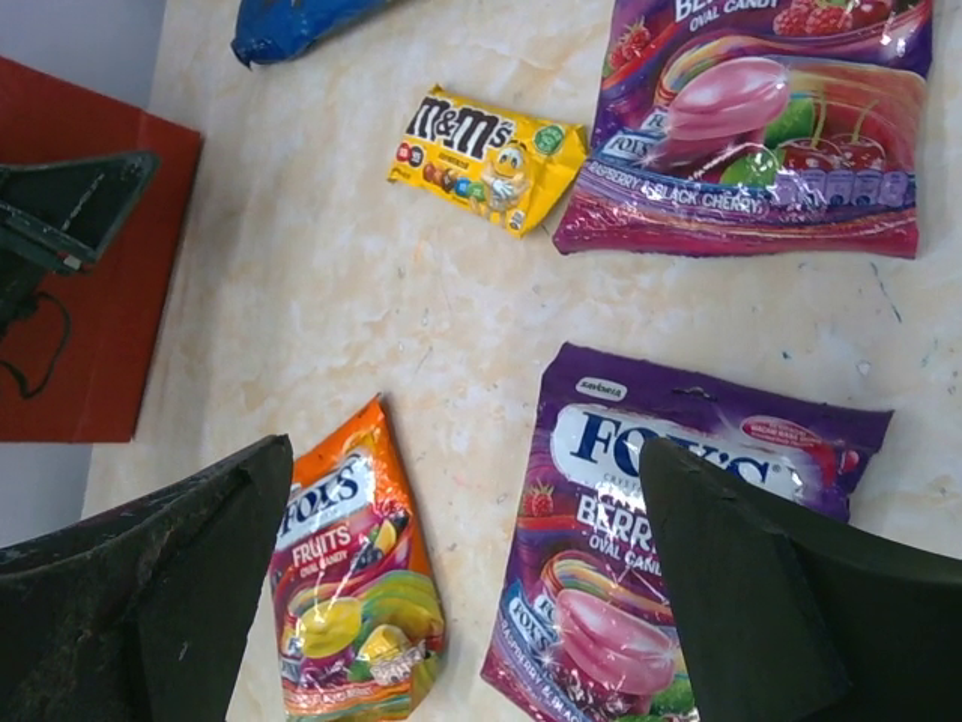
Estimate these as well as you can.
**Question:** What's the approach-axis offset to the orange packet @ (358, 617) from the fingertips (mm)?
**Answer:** 20

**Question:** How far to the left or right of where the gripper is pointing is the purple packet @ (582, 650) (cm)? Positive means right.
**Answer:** 4.4

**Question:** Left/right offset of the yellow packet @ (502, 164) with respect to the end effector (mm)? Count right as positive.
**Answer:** 16

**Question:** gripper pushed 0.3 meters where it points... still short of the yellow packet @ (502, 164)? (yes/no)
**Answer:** No

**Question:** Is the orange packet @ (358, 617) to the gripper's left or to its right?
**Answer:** left

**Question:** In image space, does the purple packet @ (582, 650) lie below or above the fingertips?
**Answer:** Below

